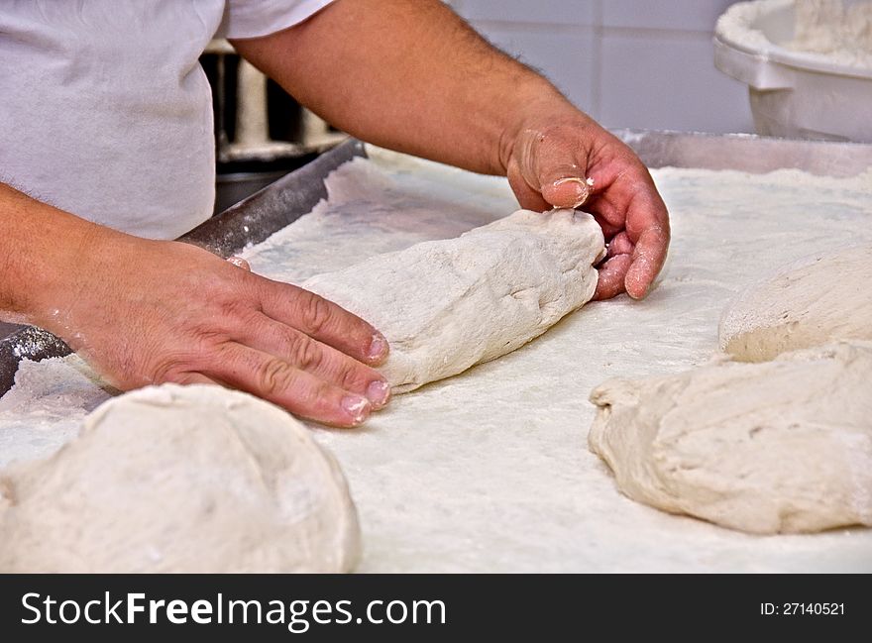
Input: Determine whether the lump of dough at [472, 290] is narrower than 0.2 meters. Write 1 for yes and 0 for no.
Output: 1
